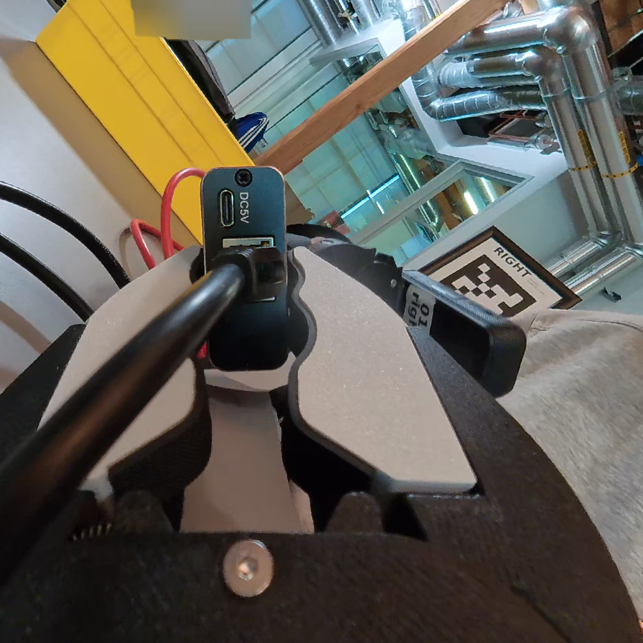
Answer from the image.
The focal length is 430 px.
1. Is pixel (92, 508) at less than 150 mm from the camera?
Yes
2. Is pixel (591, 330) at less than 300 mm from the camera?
No
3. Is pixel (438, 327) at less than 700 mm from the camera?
Yes
